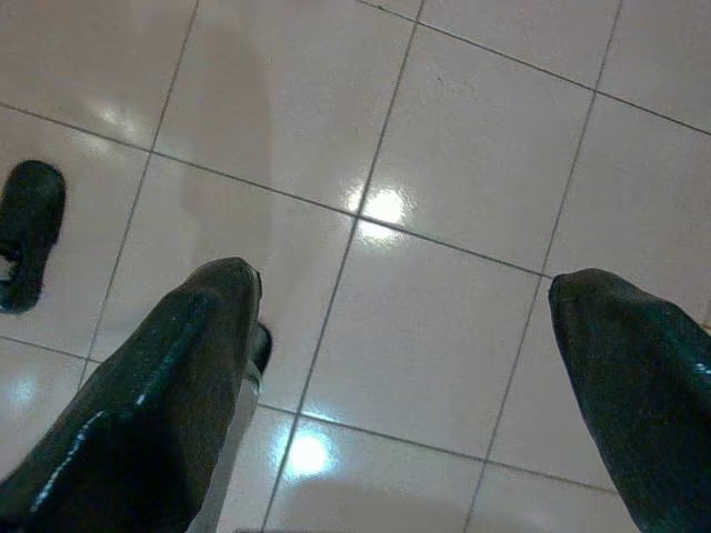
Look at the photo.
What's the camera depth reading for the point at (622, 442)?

7.5 cm

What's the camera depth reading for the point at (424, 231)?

65.6 cm

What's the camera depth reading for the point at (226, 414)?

8.2 cm

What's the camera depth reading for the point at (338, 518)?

65.1 cm

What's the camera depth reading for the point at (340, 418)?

64.9 cm

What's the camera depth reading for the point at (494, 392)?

67.5 cm

